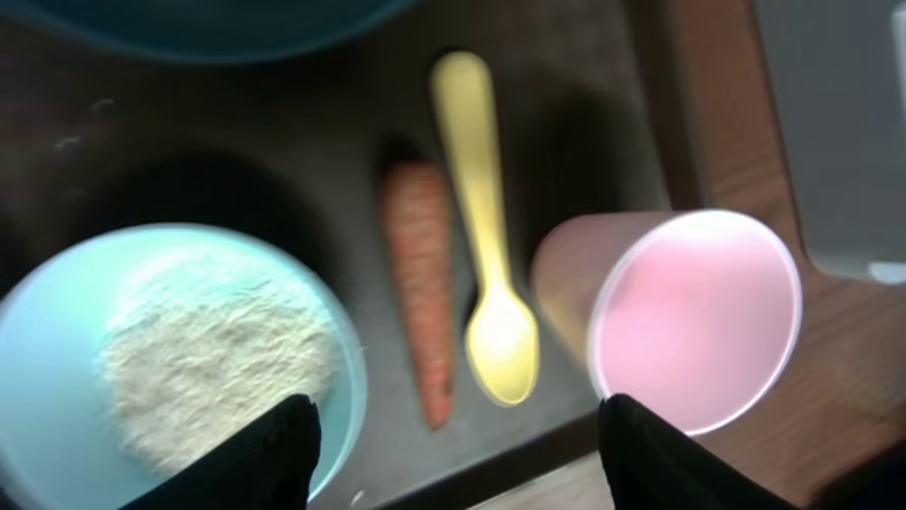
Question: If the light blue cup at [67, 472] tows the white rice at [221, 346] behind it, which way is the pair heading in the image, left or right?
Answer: left

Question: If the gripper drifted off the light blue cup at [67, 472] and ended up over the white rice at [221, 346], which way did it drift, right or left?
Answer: right

